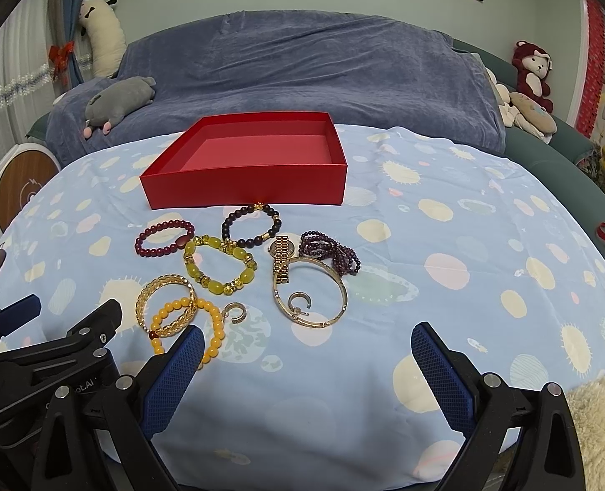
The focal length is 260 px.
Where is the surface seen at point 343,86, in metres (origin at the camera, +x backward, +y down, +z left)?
(-1.056, -0.761, -0.191)

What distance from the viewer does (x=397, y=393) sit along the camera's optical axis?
140mm

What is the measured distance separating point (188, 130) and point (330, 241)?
12.64 inches

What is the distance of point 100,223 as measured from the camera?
27.2 cm

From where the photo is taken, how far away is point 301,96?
90.5 cm

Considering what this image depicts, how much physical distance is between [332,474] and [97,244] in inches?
12.96

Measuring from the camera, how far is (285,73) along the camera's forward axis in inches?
41.95

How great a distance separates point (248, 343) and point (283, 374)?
34mm

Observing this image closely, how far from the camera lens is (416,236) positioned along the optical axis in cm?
25.2

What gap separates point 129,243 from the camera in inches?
9.60

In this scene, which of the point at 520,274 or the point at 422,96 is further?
the point at 422,96

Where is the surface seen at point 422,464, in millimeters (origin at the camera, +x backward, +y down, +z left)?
(-101, 133, -73)

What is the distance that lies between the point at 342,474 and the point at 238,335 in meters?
0.119

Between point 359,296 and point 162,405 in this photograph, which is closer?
point 162,405

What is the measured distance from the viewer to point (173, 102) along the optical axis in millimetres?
1004

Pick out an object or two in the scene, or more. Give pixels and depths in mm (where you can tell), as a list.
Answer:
- yellow-green bead bracelet (220, 266)
- dark red bead bracelet (164, 239)
- small ear cuff (236, 311): 188 mm
- gold watch (282, 257): 220 mm
- orange bead bracelet (218, 333)
- black bead bracelet (251, 224)

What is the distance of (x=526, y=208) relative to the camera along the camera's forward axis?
1.037 ft
